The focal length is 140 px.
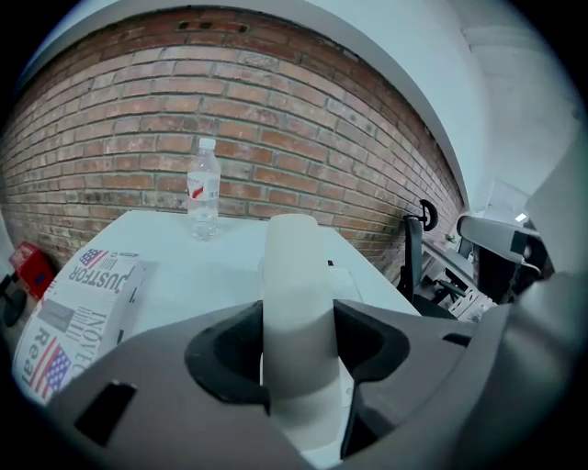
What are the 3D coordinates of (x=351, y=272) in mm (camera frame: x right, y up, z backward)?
(154, -104, -361)

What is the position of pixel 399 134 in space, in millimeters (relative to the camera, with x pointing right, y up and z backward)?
(490, 476, -480)

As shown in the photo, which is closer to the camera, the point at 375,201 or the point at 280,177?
the point at 280,177

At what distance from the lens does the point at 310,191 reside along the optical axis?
503 mm

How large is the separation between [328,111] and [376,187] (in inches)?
15.83

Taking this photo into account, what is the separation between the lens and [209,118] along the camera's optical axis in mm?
285

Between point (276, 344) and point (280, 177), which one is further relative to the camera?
point (280, 177)

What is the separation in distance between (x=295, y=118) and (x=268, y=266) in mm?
468

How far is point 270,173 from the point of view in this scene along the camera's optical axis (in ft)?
1.397

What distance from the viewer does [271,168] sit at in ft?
1.373

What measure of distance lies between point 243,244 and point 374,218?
674 mm

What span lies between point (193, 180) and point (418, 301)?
1045 mm

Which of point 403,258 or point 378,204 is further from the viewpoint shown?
point 403,258

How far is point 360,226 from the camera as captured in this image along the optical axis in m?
0.686

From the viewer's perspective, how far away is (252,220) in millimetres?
479

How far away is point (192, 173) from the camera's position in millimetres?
228

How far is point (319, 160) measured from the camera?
451 millimetres
